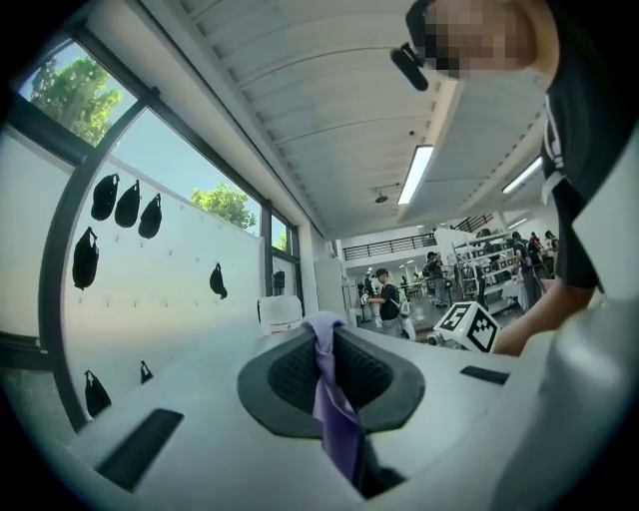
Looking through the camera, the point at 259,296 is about 1.54 m away.
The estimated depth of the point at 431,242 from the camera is 5.39 m.
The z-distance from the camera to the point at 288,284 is 2.21 m.
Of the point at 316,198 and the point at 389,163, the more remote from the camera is the point at 316,198.
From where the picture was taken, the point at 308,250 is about 2.69 m away.
